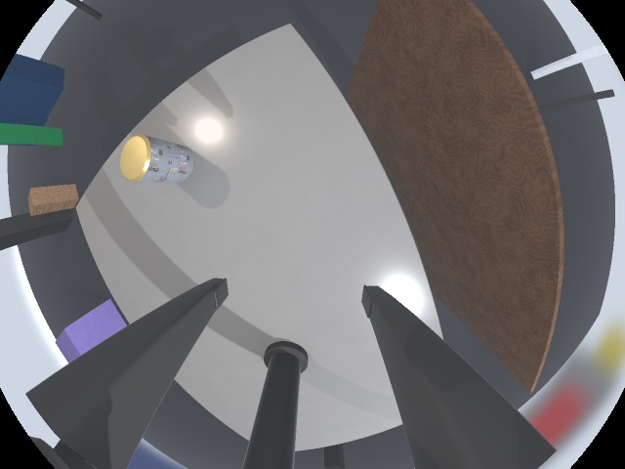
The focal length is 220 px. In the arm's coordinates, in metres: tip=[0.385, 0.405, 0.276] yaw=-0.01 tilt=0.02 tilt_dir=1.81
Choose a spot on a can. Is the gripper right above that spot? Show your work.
Can: at (155, 160)
Spot straight below the gripper: (307, 227)
Offset right in the image ≈ -0.198 m
Offset up in the image ≈ 0.100 m
Image right, in the arm's axes = (cos(yaw), sin(yaw)) = (cos(-0.01), sin(-0.01)) = (1.000, -0.010)
Image up, in the arm's axes = (-sin(yaw), cos(yaw)) = (0.010, 1.000)
Move = offset right × image right + offset up × image up = -0.198 × (1.000, -0.010) + 0.100 × (0.010, 1.000) = (-0.197, 0.102) m
Target = tip + move = (0.385, 0.405) + (-0.197, 0.102) = (0.188, 0.507) m
Length of the move = √((-0.197)² + 0.102²) = 0.222 m
Lined up (within 0.02 m)? 0.222 ≥ 0.02, so no
